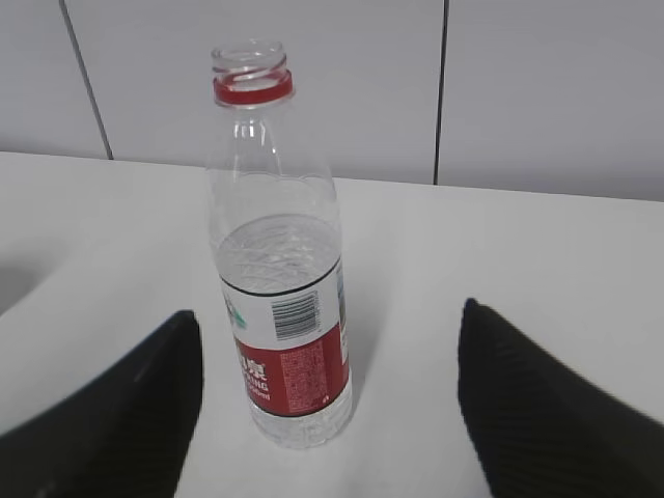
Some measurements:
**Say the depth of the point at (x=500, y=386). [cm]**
approx. 9.5 centimeters

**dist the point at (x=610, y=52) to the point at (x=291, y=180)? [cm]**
approx. 37.6 centimeters

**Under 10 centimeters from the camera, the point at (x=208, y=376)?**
no

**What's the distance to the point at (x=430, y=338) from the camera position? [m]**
approx. 0.367 meters

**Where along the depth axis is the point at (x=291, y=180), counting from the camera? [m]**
approx. 0.216 meters

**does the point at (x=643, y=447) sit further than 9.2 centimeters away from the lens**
no

